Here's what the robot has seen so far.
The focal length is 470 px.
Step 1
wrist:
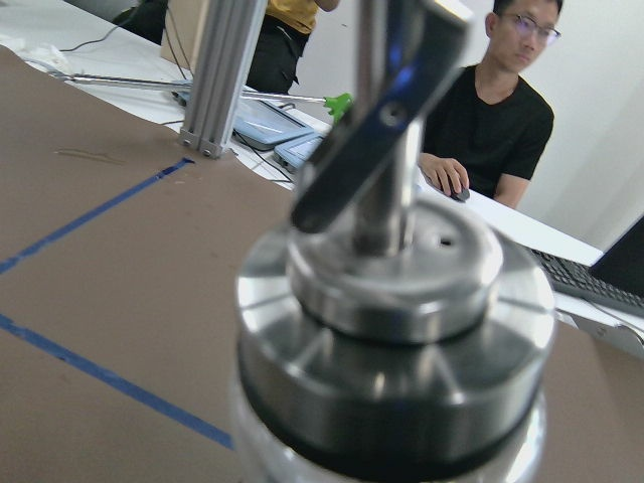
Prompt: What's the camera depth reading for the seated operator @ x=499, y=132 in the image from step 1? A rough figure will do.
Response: 1426 mm.

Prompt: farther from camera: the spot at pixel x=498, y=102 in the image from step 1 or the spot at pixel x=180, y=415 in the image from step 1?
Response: The spot at pixel x=498, y=102 in the image from step 1.

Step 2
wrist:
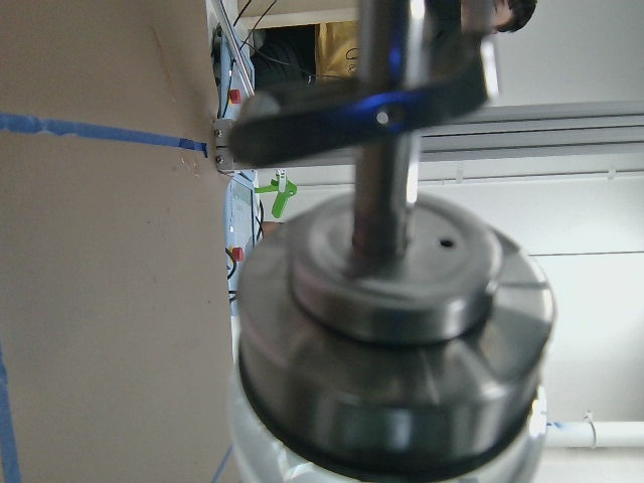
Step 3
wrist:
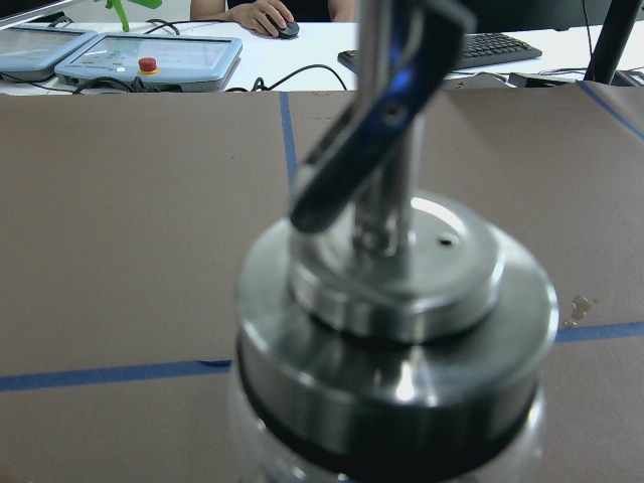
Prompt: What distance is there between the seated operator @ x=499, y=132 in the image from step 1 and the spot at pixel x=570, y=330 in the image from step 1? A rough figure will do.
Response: 928 mm.

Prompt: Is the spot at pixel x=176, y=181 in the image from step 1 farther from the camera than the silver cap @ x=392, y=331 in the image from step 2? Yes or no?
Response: Yes.

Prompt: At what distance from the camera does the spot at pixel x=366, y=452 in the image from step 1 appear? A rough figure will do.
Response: 119 mm.

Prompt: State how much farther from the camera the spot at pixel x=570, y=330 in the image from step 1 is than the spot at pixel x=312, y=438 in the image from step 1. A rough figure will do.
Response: 519 mm.

